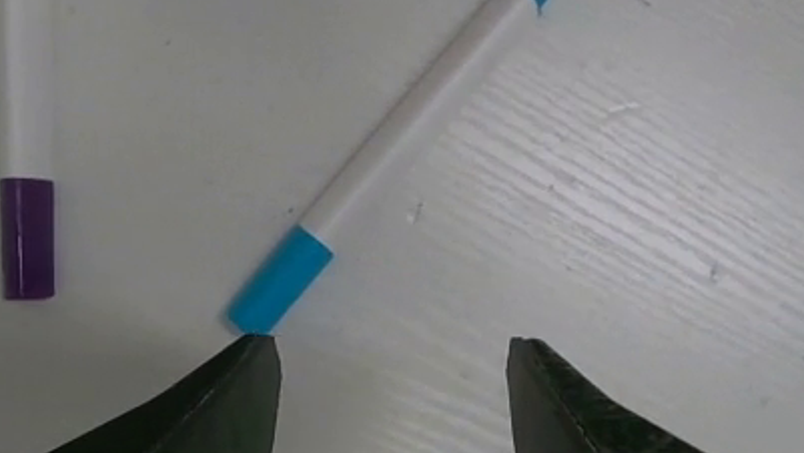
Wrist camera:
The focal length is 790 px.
**Question:** Sliding the purple cap located at column 25, row 197 away from the blue cap located at column 301, row 257? Push it right or left, as the camera sees it?
**Answer:** left

**Question:** To wedge a folded napkin into the gap between the blue cap located at column 301, row 257 and the purple cap located at column 25, row 197, which side of the blue cap located at column 301, row 257 should it go against, from the camera's view: left or right?
**Answer:** left

**Question:** Sorting the blue cap located at column 301, row 257 and the marker located at column 492, row 31 by pixel row counted from the top, smallest first, which ends up first in the list: the blue cap located at column 301, row 257 or the marker located at column 492, row 31?
**Answer:** the marker

**Question:** If you index the photo as a matrix with rows counted from the top, does the marker located at column 492, row 31 sit in an earlier row than the blue cap located at column 301, row 257?
**Answer:** yes

